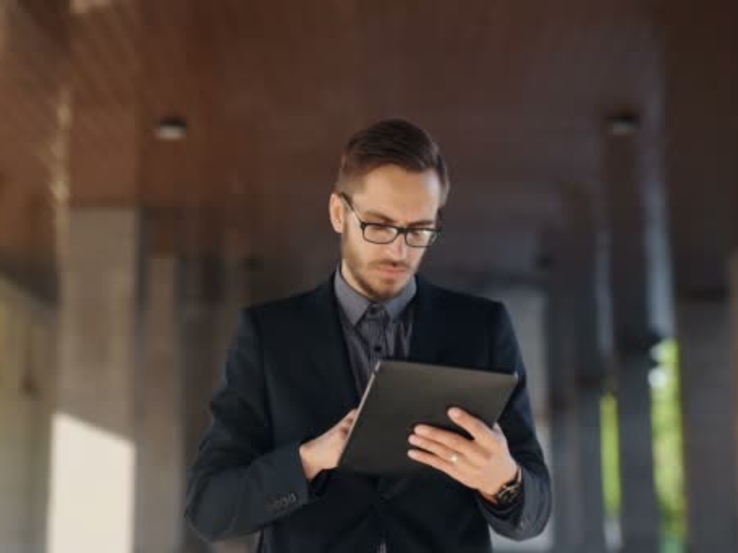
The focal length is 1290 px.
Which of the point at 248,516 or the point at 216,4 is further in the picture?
the point at 216,4

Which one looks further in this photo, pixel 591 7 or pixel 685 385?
pixel 685 385

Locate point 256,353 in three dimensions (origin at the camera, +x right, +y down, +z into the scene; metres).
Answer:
(-0.21, 0.14, 2.42)

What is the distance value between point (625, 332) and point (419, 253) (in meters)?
21.7

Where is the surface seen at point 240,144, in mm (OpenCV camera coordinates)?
(-1320, -1354, 13230)

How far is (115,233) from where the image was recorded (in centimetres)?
1552

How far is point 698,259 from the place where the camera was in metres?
18.3

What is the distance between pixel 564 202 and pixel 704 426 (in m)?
5.25

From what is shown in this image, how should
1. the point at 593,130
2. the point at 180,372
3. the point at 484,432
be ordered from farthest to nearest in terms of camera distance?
1. the point at 180,372
2. the point at 593,130
3. the point at 484,432

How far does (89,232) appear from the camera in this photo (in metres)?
15.5

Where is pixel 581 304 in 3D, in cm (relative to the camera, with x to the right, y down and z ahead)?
(382, 51, 2304)

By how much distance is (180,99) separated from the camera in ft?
37.9

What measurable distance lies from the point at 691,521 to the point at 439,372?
18376 millimetres

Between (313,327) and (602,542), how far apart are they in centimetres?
2374

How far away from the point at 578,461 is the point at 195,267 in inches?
401

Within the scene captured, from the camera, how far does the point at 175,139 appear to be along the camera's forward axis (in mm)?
12671

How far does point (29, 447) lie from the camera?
2554cm

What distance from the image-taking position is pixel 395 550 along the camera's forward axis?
2.29 meters

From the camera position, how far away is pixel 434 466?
7.20ft

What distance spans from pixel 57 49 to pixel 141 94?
1.22 meters

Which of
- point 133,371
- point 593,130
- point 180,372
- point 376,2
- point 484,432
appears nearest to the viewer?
point 484,432

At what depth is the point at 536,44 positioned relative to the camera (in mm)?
10141

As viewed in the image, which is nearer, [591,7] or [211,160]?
[591,7]
